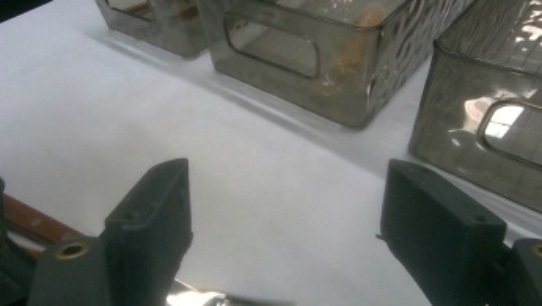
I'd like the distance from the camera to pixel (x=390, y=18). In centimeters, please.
18.9 centimeters
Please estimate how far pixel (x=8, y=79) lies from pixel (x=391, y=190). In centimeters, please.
39.5 centimeters
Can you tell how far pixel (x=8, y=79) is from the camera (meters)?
0.336 meters
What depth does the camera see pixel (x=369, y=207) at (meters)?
0.198 meters
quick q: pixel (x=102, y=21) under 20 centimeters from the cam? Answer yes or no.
No
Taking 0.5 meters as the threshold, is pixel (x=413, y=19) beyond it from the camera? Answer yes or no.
No
